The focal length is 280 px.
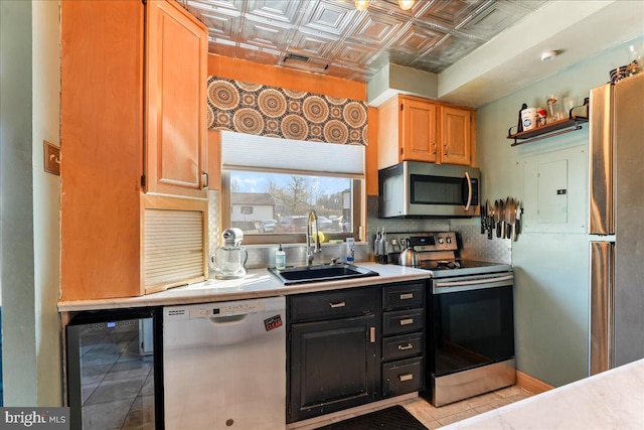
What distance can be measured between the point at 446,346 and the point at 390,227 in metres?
1.11

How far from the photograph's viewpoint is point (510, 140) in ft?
7.88

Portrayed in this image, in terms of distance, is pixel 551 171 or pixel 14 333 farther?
pixel 551 171

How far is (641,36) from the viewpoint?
1.63 meters

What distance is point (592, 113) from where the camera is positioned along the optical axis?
4.72ft

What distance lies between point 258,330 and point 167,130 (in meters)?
1.24

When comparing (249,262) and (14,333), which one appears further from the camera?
(249,262)

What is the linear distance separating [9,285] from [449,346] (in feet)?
8.10

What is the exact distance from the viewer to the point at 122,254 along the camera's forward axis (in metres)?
1.43

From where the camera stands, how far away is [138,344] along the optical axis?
4.52ft

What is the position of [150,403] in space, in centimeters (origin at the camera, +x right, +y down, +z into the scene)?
(-86, 94, 140)

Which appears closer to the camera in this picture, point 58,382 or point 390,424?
point 58,382

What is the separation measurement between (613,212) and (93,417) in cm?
261

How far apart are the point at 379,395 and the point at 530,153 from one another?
2165 mm

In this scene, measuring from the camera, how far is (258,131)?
2242 mm

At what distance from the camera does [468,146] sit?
2.65 meters

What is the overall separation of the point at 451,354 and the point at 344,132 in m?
1.99

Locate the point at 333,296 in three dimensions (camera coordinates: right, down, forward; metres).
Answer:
(0.07, 0.53, 1.82)

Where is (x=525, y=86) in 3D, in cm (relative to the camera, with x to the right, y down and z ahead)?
(164, -104, 227)

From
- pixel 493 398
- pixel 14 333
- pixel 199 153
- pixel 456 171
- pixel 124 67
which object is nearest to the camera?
pixel 14 333

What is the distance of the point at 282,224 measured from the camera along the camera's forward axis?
97.7 inches

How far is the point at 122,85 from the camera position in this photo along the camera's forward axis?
56.2 inches

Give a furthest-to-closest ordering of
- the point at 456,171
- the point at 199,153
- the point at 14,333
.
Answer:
1. the point at 456,171
2. the point at 199,153
3. the point at 14,333
